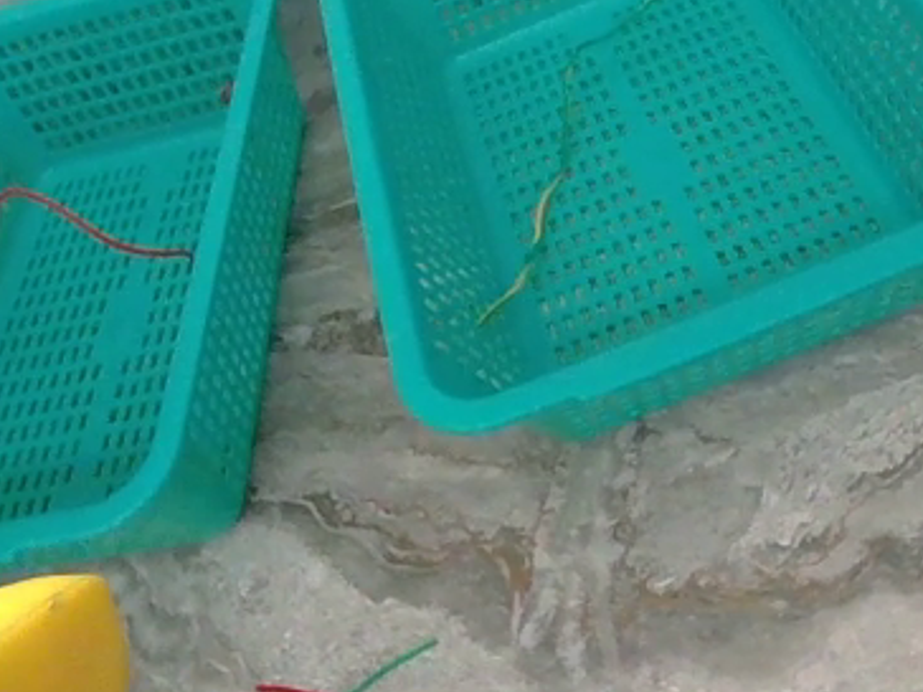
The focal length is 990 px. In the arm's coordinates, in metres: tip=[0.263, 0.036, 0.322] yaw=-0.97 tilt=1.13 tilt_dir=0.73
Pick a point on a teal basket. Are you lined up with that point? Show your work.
Teal basket: at (802, 130)
Where the gripper would land if lowered straight down: below the picture
Gap right in the picture ≈ 0.030 m
Gap up in the picture ≈ 0.337 m
Picture right, in the arm's axes = (cos(yaw), sin(yaw)) = (cos(-0.97), sin(-0.97)) = (0.565, -0.825)
Picture up, in the arm's axes = (-sin(yaw), cos(yaw)) = (0.825, 0.565)
Move = gap right · picture right + gap up · picture up = 0.030 · (0.565, -0.825) + 0.337 · (0.825, 0.565) = (0.295, 0.166) m
Goal = tip + move = (0.263, 0.036) + (0.295, 0.166) = (0.558, 0.202) m
Distance to move = √(0.295² + 0.166²) = 0.338 m
Lined up (within 0.02 m)? 0.338 ≥ 0.02, so no
